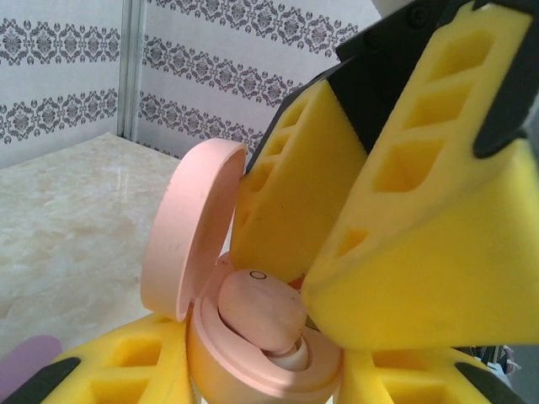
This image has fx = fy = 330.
(1) For the longest reach from an image edge to the salmon-pink charging case at pixel 184,271, should the arm enter from the left or right edge?
Solution: Right.
(2) If the image were mistakenly rotated 180 degrees, which side of centre would the salmon-pink charging case at pixel 184,271 land on, left or right?
Solution: Right.
